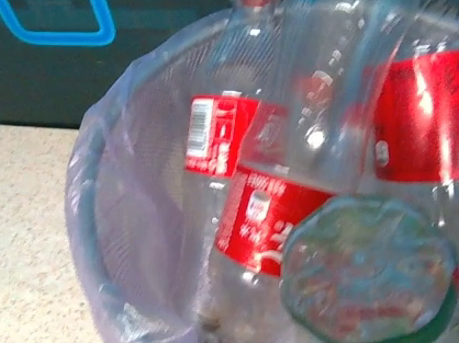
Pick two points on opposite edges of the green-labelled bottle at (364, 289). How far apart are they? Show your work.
True size: about 6.0 cm
Edge pixels: (309, 336), (438, 228)
Size in pixels = sqrt((438 - 309)^2 + (336 - 228)^2) = 168 px
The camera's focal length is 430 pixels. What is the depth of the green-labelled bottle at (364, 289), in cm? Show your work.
Depth = focal length * true size / size in pixels = 430 * 6.0 / 168 = 15.4 cm
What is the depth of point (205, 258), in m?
0.260
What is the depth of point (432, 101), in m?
0.214
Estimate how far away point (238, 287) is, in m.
0.217
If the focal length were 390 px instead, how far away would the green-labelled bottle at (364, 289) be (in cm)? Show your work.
Depth = focal length * true size / size in pixels = 390 * 6.0 / 168 = 13.9 cm
